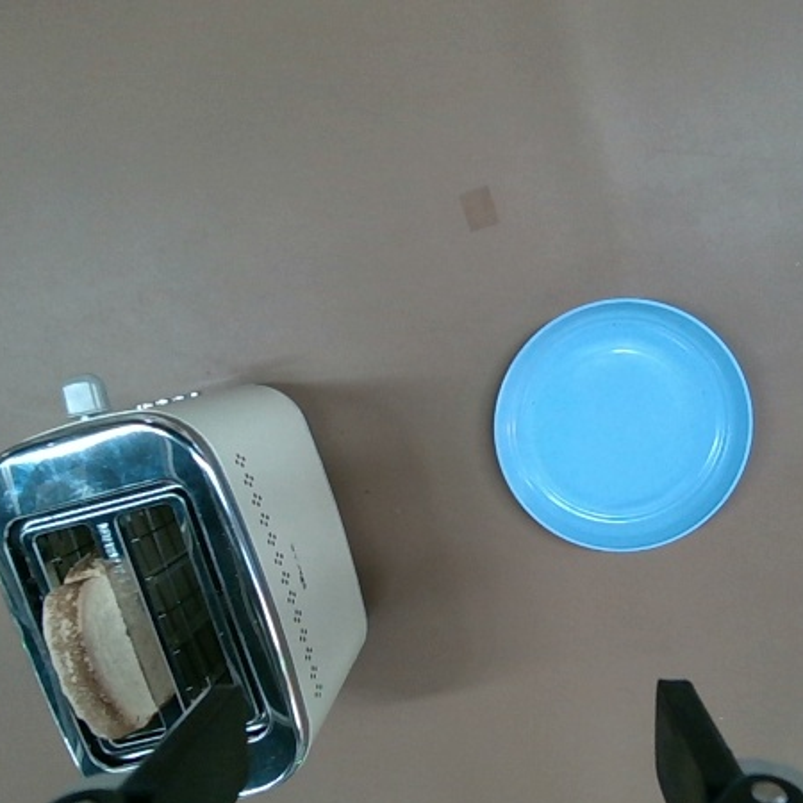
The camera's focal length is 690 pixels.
[request] For this image, determine the depth of the blue plate. (in inches)
[reply] Around 21.7 inches.
[request] Tell me how wide the blue plate is. (in inches)
[reply] About 7.9 inches.
